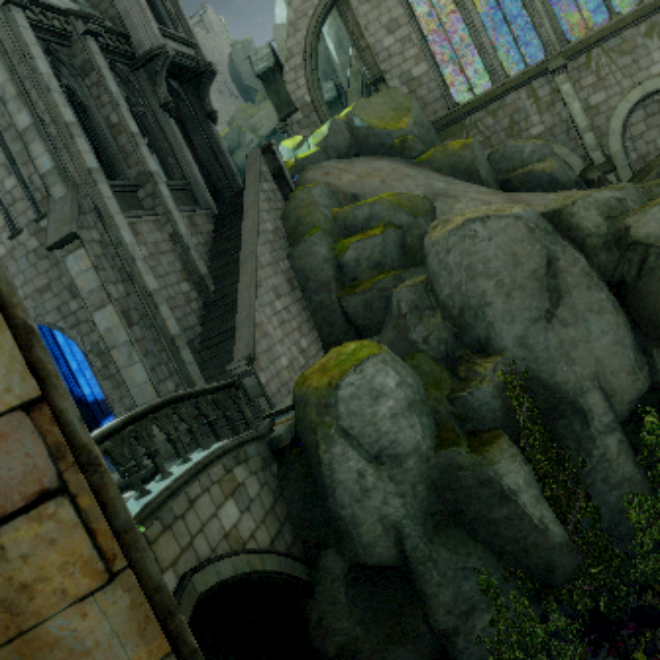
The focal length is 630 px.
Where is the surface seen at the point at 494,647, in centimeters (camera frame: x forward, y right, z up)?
(1221, 298, -595)

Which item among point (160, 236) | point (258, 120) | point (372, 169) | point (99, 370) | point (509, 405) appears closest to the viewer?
point (509, 405)

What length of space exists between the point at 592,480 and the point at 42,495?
1291 centimetres

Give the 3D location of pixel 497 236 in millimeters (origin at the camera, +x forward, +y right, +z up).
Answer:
(13730, 3398, 1929)

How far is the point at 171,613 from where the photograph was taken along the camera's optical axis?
9.26ft

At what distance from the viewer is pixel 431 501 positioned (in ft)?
41.1

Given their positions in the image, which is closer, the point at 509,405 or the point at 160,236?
the point at 509,405

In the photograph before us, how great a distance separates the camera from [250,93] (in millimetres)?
62660

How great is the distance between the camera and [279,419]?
46.0ft

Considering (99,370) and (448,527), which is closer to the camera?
(448,527)

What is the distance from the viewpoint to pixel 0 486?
2.60 meters

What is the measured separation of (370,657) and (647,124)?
75.1 ft

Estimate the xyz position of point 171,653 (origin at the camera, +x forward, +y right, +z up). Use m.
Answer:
(2.85, -0.75, -1.52)

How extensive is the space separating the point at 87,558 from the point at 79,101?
1814cm

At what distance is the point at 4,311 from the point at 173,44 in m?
22.9

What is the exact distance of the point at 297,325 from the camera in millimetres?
18459

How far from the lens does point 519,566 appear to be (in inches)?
495

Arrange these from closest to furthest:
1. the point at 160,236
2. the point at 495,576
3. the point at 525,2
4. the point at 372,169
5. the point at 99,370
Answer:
the point at 495,576, the point at 99,370, the point at 160,236, the point at 372,169, the point at 525,2

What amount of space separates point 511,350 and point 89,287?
9.81 meters

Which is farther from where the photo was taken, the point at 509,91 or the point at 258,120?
the point at 258,120

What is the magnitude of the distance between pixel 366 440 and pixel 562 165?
15340 millimetres

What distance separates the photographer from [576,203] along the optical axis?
554 inches

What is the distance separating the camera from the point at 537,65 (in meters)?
26.2
